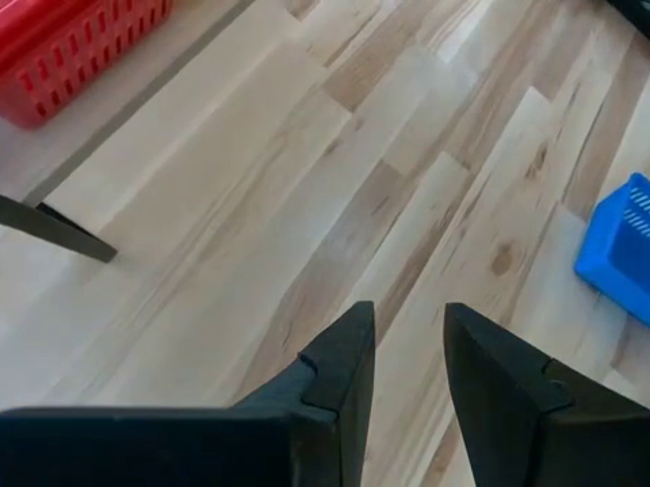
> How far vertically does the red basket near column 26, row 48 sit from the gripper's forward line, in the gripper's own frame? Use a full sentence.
Measured in the wrist cam image, the red basket's vertical distance from the end effector's aim line is 6.8 cm up.
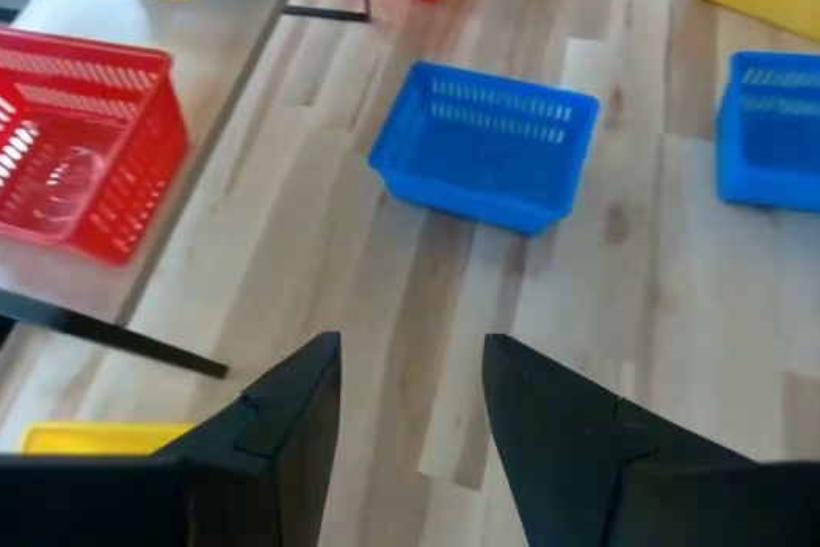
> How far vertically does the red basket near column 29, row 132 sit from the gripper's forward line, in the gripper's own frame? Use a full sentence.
Measured in the wrist cam image, the red basket near column 29, row 132's vertical distance from the end effector's aim line is 2.8 cm up.
